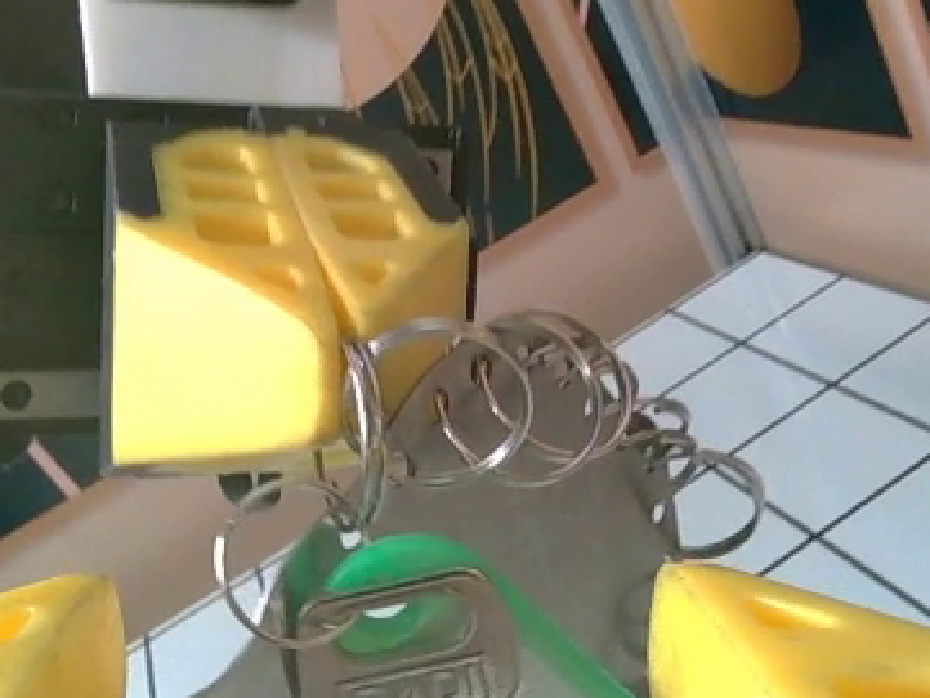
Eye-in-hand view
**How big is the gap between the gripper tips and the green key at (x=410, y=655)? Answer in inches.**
1.6in

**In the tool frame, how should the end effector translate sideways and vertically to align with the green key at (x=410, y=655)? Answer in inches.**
0.2in to the right, 1.2in down

